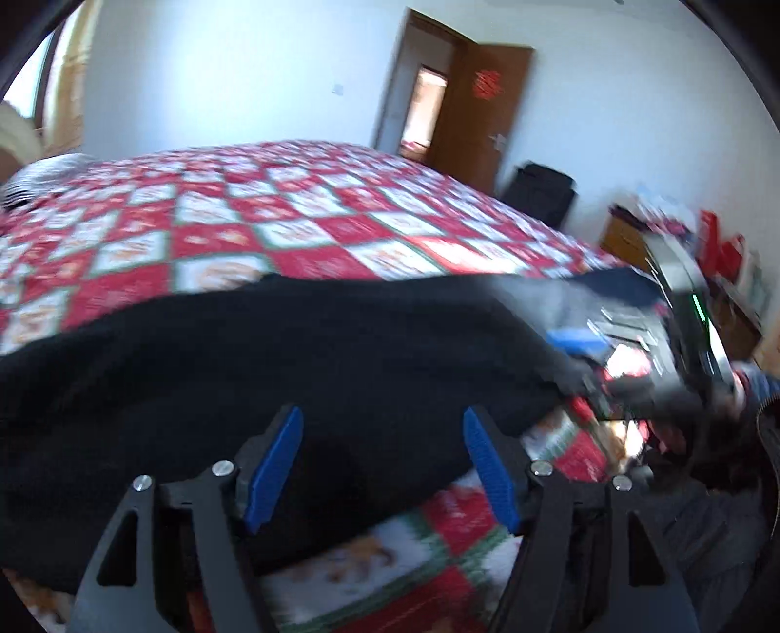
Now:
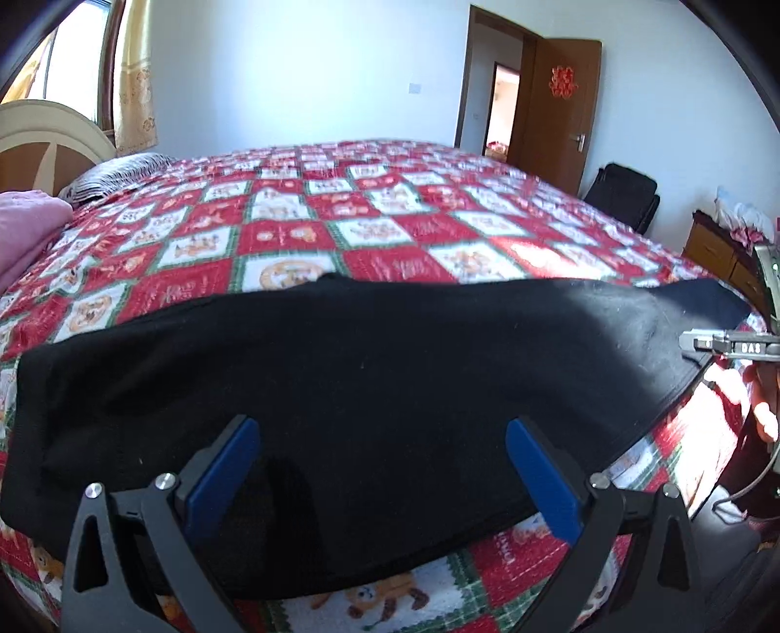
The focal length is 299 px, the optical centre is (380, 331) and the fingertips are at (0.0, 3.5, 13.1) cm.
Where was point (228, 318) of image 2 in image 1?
[175, 318]
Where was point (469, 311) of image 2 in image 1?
[402, 303]
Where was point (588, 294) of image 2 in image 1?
[502, 286]
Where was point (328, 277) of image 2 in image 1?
[274, 275]
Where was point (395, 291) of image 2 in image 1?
[332, 287]
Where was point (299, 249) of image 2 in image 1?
[228, 251]
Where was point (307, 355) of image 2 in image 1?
[256, 348]
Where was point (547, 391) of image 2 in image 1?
[472, 369]
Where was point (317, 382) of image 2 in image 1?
[268, 371]
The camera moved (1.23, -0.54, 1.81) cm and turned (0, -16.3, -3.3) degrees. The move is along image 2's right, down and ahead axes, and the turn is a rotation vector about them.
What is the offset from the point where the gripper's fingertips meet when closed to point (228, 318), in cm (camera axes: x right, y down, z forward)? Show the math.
Same point in image 1: (175, 318)
Lens distortion: too large to triangulate
Depth by eye ≈ 14.4 cm
Right of the camera ≈ -8.1 cm
Down from the camera ≈ -0.7 cm
From the fingertips = (right, down, depth) - fingertips = (-8.1, -0.7, 14.4) - (0.0, 3.5, 13.1) = (-8.1, -4.2, 1.3) cm
Between the fingers? no
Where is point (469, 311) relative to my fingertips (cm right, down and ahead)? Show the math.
Same point in image 1: (402, 303)
Lens distortion: too large to triangulate
Depth by eye ≈ 17.8 cm
Right of the camera ≈ 5.5 cm
Down from the camera ≈ -1.2 cm
From the fingertips = (right, down, depth) - fingertips = (5.5, -1.2, 17.8) - (0.0, 3.5, 13.1) = (5.5, -4.7, 4.7) cm
Between the fingers? no
